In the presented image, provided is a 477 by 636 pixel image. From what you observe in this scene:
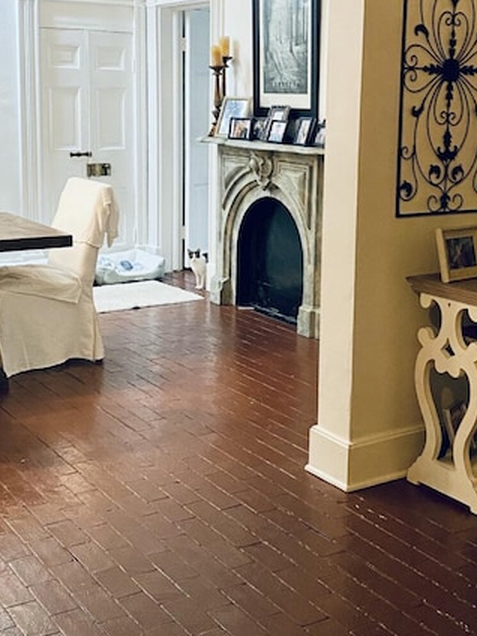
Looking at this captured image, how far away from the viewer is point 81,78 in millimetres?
7278

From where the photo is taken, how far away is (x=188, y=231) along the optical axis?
767 cm

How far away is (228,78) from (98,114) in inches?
57.1

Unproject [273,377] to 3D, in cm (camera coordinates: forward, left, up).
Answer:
(483, -18, -29)

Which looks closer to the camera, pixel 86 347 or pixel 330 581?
pixel 330 581

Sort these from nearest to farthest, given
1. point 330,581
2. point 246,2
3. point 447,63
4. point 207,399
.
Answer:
1. point 330,581
2. point 447,63
3. point 207,399
4. point 246,2

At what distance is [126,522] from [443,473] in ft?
3.66

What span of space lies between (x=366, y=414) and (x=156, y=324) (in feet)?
8.55

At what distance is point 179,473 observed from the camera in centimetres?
361

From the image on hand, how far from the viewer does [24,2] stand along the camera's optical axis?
271 inches

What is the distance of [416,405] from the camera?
3593 mm

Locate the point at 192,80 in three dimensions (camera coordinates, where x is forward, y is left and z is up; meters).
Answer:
(7.48, 0.36, 1.89)

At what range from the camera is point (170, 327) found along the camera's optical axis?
229 inches

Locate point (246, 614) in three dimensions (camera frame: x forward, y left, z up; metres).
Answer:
(2.67, -0.02, -0.80)

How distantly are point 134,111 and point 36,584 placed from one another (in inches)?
210

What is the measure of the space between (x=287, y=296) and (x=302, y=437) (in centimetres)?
216

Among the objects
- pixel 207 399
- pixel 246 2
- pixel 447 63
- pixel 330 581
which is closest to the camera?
pixel 330 581

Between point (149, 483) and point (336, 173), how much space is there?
1307 mm

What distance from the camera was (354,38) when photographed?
10.4 feet

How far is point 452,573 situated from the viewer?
2898 millimetres

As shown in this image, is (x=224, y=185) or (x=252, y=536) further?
(x=224, y=185)

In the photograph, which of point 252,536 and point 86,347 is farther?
point 86,347

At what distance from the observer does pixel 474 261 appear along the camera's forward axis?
3.36 metres
